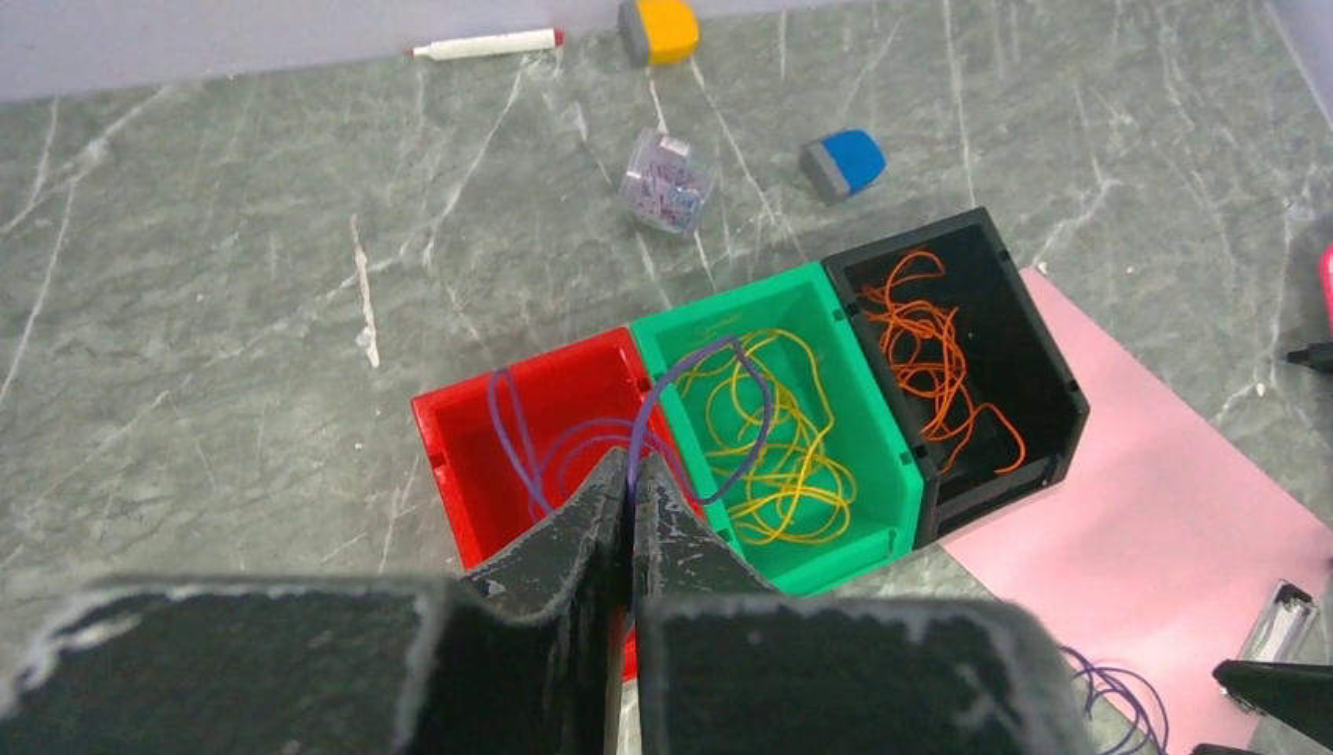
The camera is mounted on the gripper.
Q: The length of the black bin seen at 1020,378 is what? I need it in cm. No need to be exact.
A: It measures roughly 18 cm.
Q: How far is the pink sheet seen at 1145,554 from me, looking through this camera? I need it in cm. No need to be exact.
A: I'd estimate 47 cm.
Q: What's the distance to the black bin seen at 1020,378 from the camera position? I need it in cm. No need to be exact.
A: Around 43 cm.
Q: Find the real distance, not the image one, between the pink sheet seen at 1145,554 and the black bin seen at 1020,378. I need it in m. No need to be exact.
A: Roughly 0.17 m.
